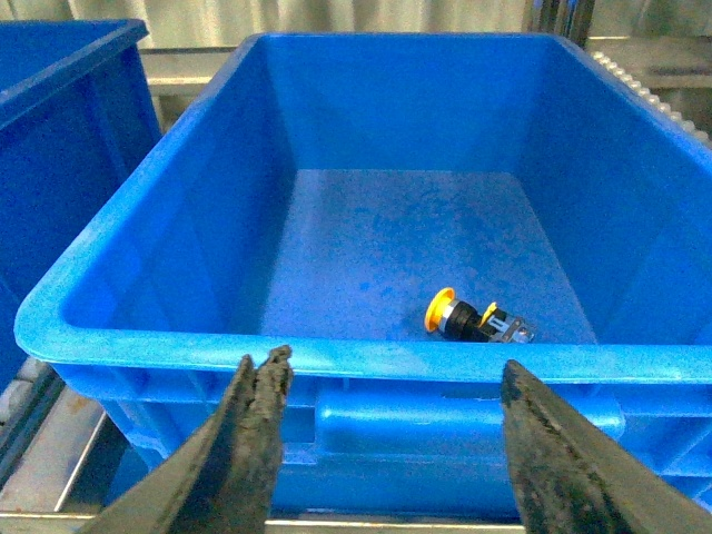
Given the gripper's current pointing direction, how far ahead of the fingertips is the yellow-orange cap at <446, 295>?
22.9 cm

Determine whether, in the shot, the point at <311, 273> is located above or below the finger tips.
above

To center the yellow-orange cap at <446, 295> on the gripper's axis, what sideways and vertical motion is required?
right by 6.5 cm, then down by 12.8 cm

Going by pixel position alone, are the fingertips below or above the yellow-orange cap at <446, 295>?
below

